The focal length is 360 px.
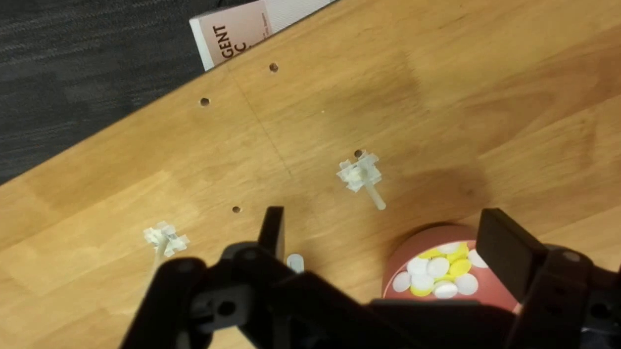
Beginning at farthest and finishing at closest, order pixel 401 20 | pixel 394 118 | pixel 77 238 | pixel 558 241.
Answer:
pixel 558 241 > pixel 77 238 > pixel 394 118 > pixel 401 20

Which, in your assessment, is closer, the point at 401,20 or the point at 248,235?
the point at 401,20

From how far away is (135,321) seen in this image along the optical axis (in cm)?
8.7

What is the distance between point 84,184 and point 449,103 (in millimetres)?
414

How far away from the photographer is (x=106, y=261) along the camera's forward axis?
1.524 feet

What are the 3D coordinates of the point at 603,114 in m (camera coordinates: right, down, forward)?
(0.325, -0.066, 0.402)

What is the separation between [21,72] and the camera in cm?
105.8

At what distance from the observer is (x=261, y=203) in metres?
0.435

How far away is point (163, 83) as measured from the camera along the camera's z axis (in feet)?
3.552

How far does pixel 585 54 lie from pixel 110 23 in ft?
3.557

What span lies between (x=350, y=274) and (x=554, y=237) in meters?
0.273

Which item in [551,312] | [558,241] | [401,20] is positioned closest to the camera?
[551,312]

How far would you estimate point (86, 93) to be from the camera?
108.9cm

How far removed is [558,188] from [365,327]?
47.0cm

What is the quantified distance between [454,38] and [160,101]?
0.301 meters

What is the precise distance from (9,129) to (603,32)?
145.1 cm

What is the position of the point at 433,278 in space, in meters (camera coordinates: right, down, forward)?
(0.164, 0.139, 0.483)

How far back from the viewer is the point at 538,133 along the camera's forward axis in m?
0.408

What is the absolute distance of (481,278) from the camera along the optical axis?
1.589 ft

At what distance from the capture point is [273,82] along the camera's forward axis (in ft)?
1.212

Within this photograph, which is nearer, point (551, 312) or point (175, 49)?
point (551, 312)

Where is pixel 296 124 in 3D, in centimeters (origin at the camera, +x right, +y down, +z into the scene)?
(-1.5, -5.4, 39.1)

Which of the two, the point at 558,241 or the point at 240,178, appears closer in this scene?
the point at 240,178
